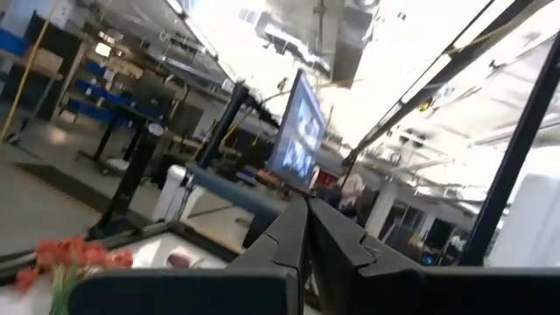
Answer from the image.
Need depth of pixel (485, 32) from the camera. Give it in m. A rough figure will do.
Somewhere near 2.01m.
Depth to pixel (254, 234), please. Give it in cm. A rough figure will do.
Roughly 106cm.
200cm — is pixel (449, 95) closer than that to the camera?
no
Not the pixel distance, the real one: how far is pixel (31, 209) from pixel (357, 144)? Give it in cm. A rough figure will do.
Around 418cm, point to point.
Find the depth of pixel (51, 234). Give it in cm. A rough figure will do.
I'd estimate 207cm.
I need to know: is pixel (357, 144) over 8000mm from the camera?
no
